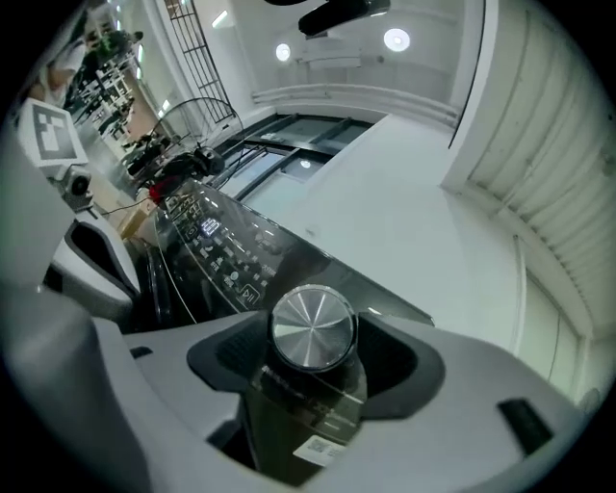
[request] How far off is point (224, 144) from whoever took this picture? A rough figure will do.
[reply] 312cm.
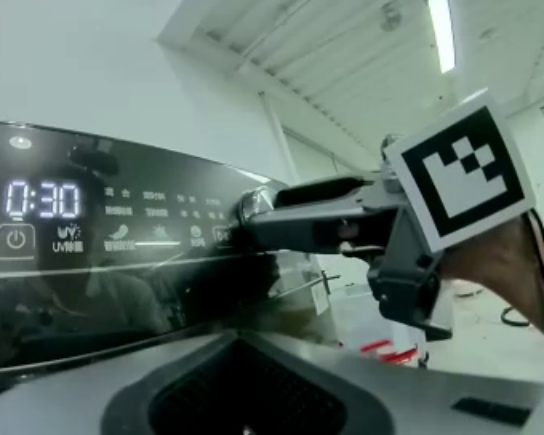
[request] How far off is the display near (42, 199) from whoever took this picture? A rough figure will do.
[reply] 9cm.
